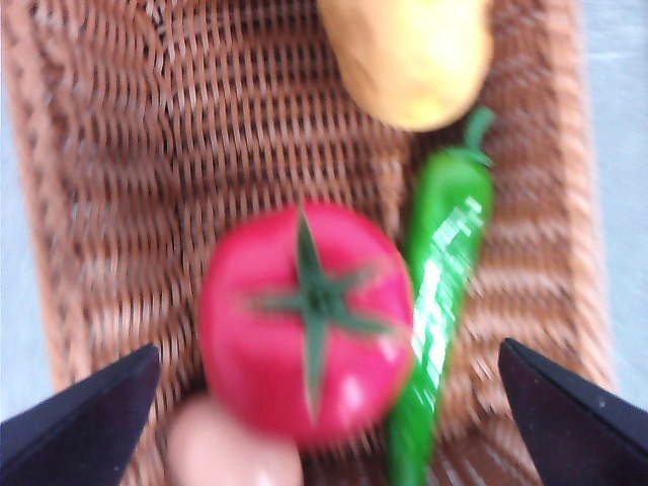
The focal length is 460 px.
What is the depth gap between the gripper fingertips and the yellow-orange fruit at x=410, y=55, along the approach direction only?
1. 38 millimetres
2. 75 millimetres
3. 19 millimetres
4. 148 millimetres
2

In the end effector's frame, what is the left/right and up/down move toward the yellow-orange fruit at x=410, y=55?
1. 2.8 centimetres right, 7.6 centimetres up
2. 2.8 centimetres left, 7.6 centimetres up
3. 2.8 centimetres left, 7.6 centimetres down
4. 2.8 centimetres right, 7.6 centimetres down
1

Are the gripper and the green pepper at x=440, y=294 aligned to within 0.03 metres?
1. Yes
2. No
2

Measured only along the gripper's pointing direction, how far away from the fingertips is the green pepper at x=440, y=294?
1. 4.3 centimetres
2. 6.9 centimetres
2

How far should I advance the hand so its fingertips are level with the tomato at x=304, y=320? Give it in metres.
0.021 metres

